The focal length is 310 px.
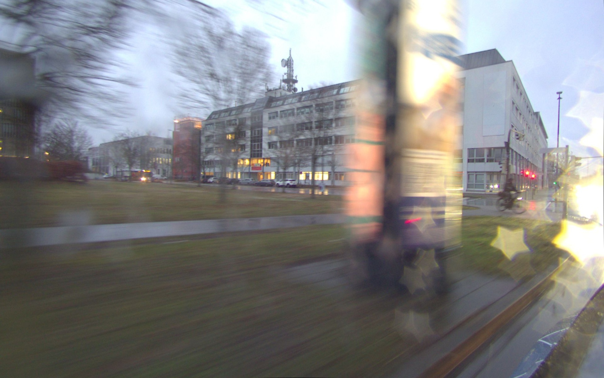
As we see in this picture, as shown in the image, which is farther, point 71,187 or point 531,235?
point 71,187

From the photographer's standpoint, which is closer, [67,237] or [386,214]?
[386,214]

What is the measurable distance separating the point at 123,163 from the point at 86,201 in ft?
169

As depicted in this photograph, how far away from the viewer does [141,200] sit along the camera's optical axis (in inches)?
705

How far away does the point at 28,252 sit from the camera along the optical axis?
5114 millimetres

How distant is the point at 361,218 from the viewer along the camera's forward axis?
431 centimetres

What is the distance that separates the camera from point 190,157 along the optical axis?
43.3 m

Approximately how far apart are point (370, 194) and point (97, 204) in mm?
14210

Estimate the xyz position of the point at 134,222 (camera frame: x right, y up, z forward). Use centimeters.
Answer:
(-441, -97, 842)

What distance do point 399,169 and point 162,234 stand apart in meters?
5.37

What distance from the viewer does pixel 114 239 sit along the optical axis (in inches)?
246

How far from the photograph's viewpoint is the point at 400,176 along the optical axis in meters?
3.91

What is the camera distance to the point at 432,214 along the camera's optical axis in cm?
1288

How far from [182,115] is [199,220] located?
802cm

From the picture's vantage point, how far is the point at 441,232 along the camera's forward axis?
297 inches

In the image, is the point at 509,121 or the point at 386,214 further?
the point at 509,121

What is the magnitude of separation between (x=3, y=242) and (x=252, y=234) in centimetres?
419

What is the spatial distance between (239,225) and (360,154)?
4.90 m

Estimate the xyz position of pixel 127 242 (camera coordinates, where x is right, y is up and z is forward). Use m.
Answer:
(-3.33, -1.06, 6.10)

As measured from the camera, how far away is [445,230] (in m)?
7.99

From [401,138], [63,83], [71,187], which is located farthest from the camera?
[71,187]

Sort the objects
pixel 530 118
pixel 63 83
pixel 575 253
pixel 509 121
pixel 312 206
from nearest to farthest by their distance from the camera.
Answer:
1. pixel 63 83
2. pixel 575 253
3. pixel 312 206
4. pixel 509 121
5. pixel 530 118

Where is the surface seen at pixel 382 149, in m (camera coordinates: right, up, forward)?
(1.10, 0.46, 4.09)
